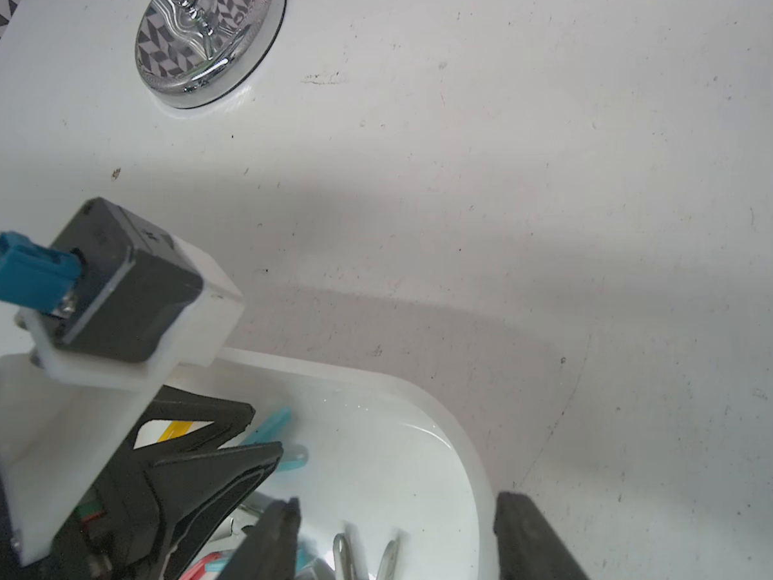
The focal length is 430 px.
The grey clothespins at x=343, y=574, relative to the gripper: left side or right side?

left

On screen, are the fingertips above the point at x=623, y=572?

yes

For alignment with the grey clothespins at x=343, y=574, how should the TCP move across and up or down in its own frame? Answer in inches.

left: 0.5 inches; down: 5.1 inches

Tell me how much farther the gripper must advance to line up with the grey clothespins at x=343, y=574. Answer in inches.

2.4 inches

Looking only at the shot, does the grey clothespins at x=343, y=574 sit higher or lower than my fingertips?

lower

